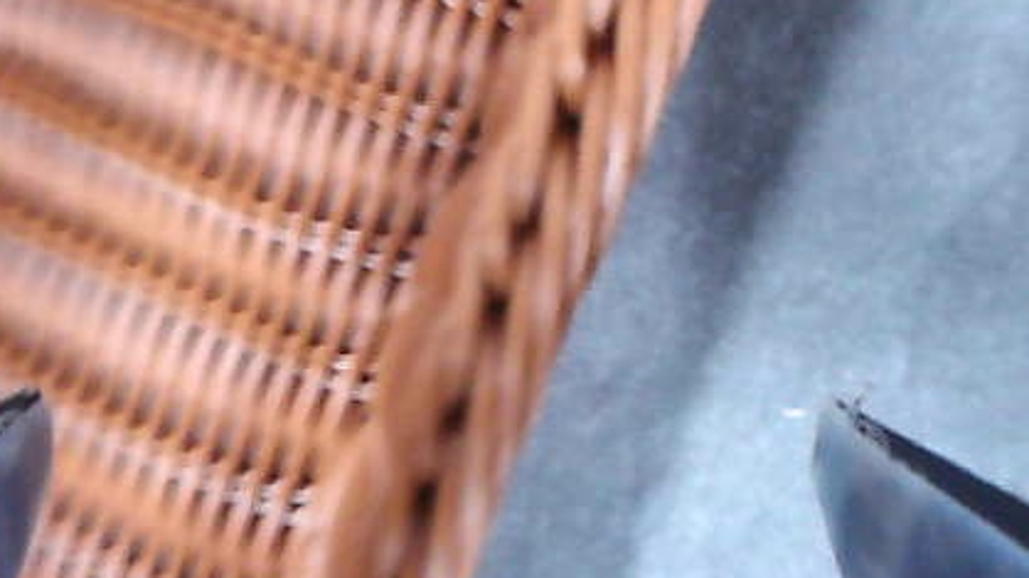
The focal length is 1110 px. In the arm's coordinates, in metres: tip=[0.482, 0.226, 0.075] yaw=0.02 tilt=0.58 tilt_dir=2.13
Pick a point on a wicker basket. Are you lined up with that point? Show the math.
Wicker basket: at (178, 15)
Where the gripper would land: (457, 422)
Gap right in the image ~ -0.066 m
Gap up in the image ~ 0.066 m
Image right, in the arm's axes = (cos(yaw), sin(yaw)) = (cos(0.02), sin(0.02)) = (1.000, 0.020)
Image up, in the arm's axes = (-sin(yaw), cos(yaw)) = (-0.020, 1.000)
Move = gap right * image right + gap up * image up = -0.066 * (1.000, 0.020) + 0.066 * (-0.020, 1.000) = (-0.067, 0.065) m
New position = tip + move = (0.482, 0.226) + (-0.067, 0.065) = (0.415, 0.291) m
Length of the move = sqrt((-0.067)**2 + 0.065**2) = 0.093 m
Lined up (within 0.02 m)? 0.093 >= 0.02, so no
